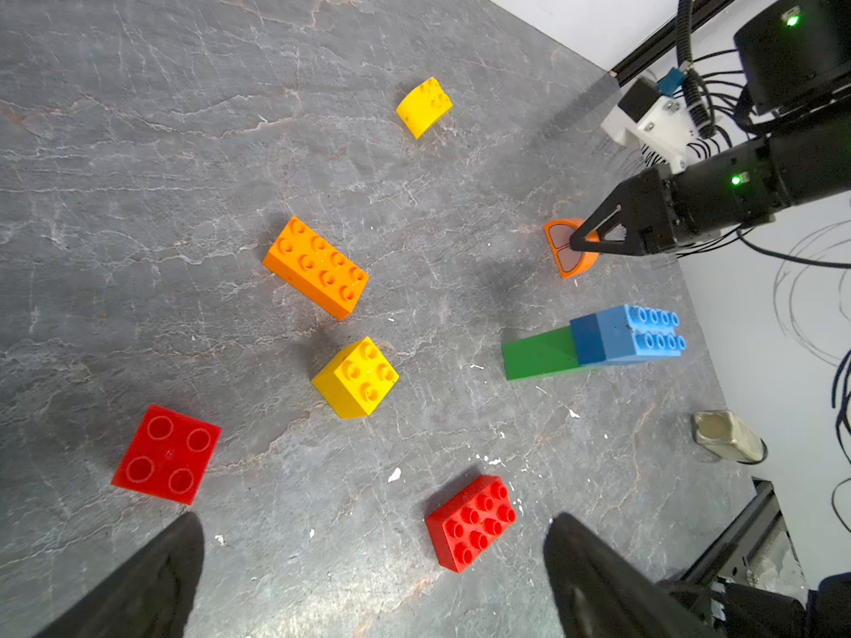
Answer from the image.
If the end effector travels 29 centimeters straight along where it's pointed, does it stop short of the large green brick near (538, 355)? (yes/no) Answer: no
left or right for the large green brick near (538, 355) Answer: right
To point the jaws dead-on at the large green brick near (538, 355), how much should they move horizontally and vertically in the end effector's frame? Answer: 13.4 centimeters to the right, 6.7 centimeters down
